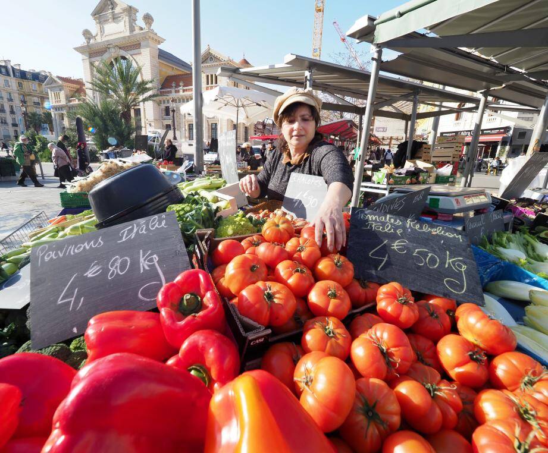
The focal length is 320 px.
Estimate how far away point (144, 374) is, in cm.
33.8
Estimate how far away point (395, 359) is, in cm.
45.1
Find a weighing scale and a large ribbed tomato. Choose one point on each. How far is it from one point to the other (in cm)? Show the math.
Weighing scale: pixel (450, 197), depth ~ 104.6 cm
Large ribbed tomato: pixel (325, 389), depth ~ 39.3 cm
Offset in the image plane ~ 59.4 cm
Depth offset = 104.6 - 39.3 = 65.3 cm
Straight-line distance = sqrt(offset in the image plane**2 + depth offset**2) = sqrt(59.4**2 + 65.3**2) = 88.3 cm
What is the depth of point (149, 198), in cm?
75.5
